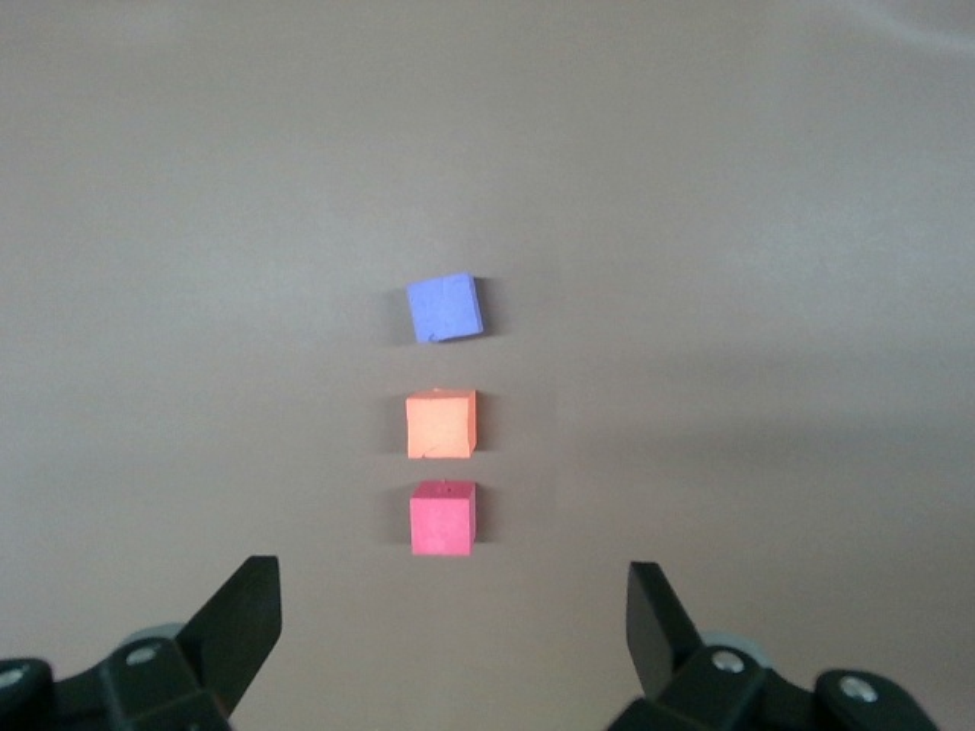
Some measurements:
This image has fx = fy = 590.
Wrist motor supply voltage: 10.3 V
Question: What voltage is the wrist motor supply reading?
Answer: 10.3 V

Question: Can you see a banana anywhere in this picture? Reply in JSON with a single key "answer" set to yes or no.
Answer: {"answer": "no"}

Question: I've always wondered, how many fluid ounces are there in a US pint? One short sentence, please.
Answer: There are 16 US fluid ounces in a US pint.

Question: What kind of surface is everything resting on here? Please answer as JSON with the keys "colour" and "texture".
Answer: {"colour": "grey", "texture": "plain and smooth"}

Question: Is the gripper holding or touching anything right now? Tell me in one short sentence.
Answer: No, the gripper's fingers are open and not holding or touching anything.

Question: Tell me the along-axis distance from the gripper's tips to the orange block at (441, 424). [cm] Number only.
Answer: 41.9

